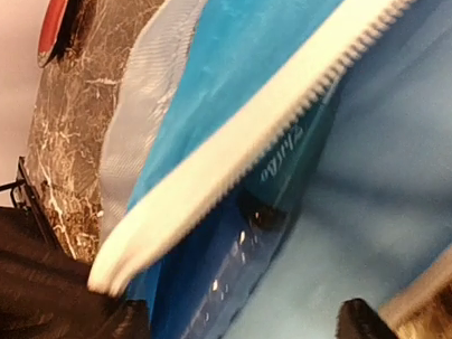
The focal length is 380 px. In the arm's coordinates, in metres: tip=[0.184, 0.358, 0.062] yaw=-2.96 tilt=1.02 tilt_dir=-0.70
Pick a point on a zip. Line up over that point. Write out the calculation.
Zip: pixel (171, 208)
Where the gripper would land: (346, 292)
Offset right in the picture ≈ 0.007 m (measured in the arm's xy plane; from this camera angle, the point appears left of the landing spot)
Offset up in the picture ≈ 0.029 m
Picture right, in the arm's axes = (cos(yaw), sin(yaw)) = (cos(-2.96), sin(-2.96)) = (-0.984, -0.181)
Picture up, in the arm's axes = (-sin(yaw), cos(yaw)) = (0.181, -0.984)
Move = offset right × picture right + offset up × picture up = 0.007 × (-0.984, -0.181) + 0.029 × (0.181, -0.984) = (-0.002, -0.030) m
New position = tip + move = (0.184, 0.358) + (-0.002, -0.030) = (0.182, 0.328) m
Length of the move = √((-0.002)² + (-0.030)²) = 0.030 m
Already lined up (within 0.02 m)? 0.030 ≥ 0.02, so no
